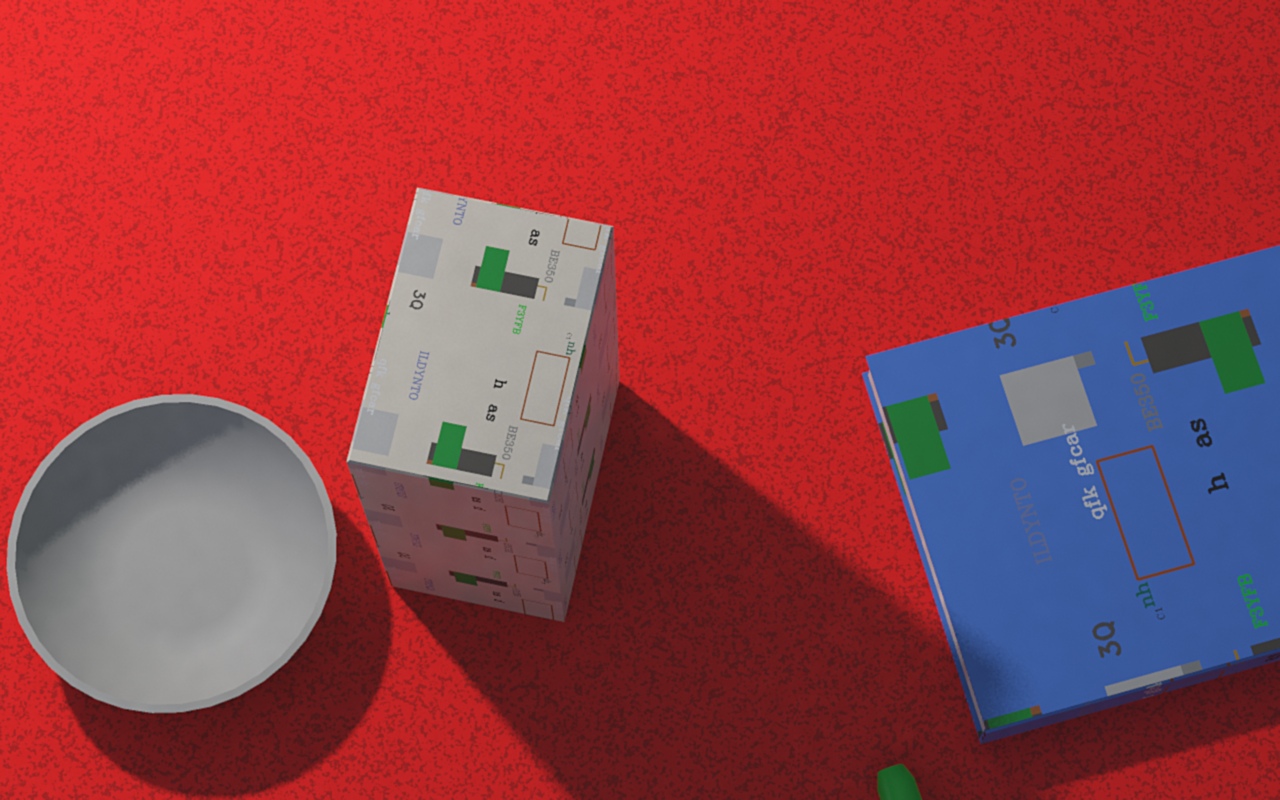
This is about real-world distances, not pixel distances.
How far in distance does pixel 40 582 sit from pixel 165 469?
63 mm

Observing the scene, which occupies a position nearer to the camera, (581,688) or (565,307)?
(565,307)

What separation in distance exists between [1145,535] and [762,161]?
0.691 ft

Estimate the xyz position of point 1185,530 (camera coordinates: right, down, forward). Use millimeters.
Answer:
(200, 48, 1038)

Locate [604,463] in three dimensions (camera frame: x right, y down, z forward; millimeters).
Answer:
(-13, 24, 1069)

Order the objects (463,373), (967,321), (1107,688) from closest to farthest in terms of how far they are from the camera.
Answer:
(463,373), (1107,688), (967,321)

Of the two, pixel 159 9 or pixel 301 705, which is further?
pixel 159 9

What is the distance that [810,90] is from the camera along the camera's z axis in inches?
43.97

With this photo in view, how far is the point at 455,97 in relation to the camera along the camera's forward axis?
3.664 ft

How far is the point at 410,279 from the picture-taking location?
0.92 metres

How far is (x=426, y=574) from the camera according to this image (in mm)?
1025

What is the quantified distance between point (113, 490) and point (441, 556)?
145 millimetres

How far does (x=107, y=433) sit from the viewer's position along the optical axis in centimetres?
105.0

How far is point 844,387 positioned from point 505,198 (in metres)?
0.15

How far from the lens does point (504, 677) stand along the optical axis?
104.4 centimetres

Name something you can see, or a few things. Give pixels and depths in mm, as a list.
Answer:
- bowl [171,553]: 1055 mm

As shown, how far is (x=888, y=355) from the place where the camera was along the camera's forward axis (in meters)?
1.06

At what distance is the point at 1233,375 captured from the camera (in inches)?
41.61
